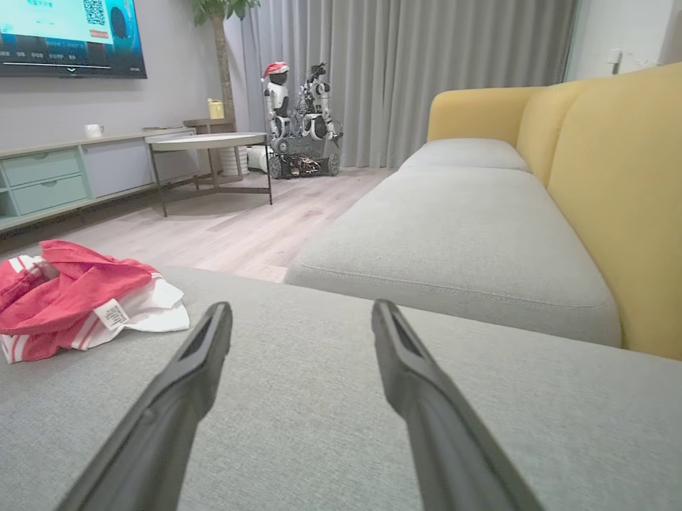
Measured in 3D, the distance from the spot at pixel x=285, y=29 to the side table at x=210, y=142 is 7.8 feet.
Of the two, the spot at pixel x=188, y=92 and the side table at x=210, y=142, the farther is the spot at pixel x=188, y=92.
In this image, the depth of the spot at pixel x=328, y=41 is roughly 12.0 feet.
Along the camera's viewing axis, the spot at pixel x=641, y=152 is 2.2 feet out.
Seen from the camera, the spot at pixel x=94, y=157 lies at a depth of 6.7 feet.
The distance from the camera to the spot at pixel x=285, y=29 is 12.3 feet.
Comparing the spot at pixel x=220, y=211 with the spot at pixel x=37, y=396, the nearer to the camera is the spot at pixel x=37, y=396.
